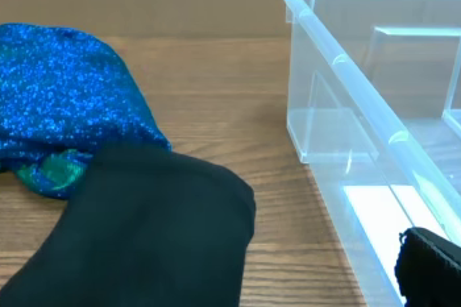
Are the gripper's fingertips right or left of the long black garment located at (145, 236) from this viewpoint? right
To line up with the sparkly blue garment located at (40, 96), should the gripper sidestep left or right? left
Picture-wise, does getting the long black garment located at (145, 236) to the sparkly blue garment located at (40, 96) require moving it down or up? up
